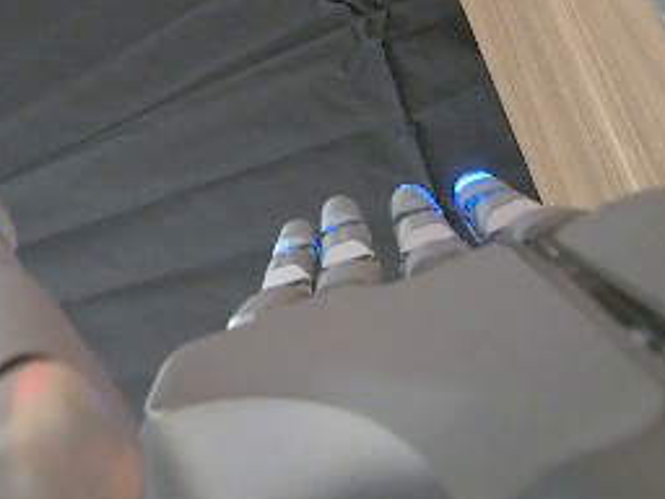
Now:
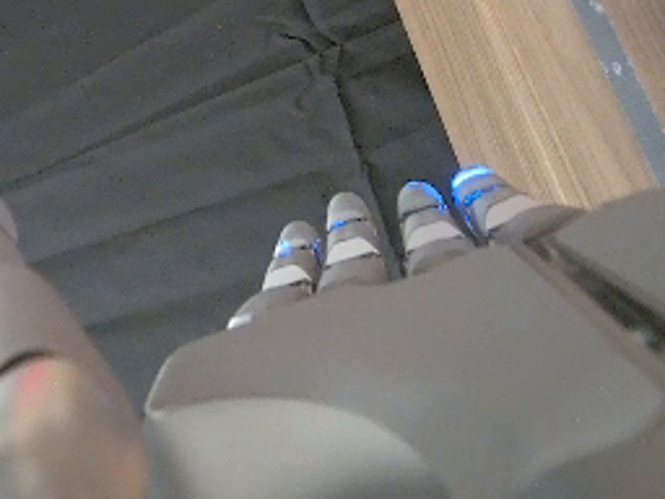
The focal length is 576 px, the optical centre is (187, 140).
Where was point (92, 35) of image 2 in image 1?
[140, 4]
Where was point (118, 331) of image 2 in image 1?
[169, 286]
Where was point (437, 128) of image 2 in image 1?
[487, 86]
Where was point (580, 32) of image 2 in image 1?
out of view
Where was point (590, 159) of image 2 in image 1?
[647, 105]
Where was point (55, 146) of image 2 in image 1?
[107, 113]
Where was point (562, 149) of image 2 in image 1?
[618, 97]
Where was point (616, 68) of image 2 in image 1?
out of view
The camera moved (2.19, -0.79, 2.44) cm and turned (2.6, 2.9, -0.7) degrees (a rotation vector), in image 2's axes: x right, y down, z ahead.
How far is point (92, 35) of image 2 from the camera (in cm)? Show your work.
Match in image 1: (140, 4)
Lens distortion: small, but non-square pixels can throw off triangulation
Depth ≈ 71.3 cm
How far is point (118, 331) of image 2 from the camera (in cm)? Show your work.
Match in image 1: (169, 286)
Lens distortion: small, but non-square pixels can throw off triangulation
Depth ≈ 65.4 cm
